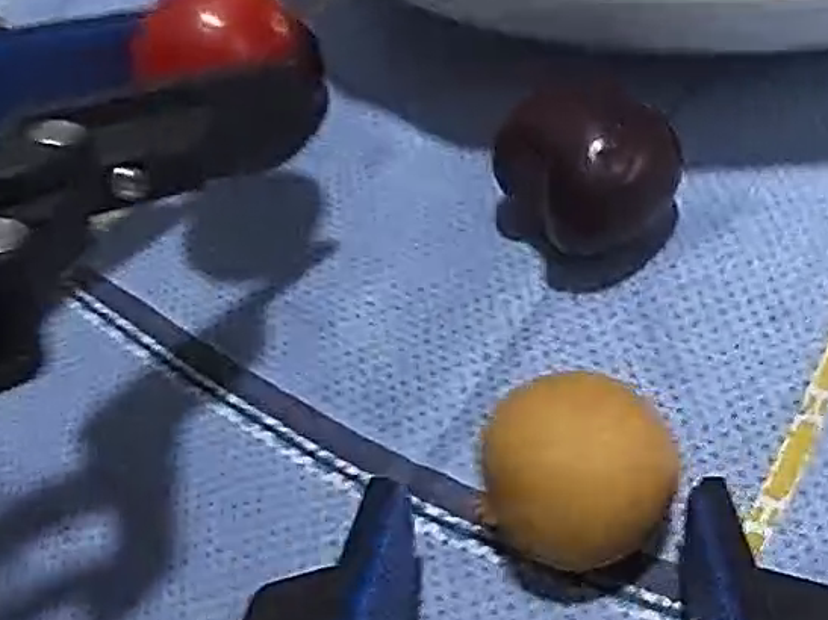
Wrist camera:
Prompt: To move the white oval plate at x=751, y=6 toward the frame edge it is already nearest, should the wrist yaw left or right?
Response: left

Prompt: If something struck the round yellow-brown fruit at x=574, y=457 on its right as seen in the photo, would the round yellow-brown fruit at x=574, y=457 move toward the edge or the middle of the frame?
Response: the middle

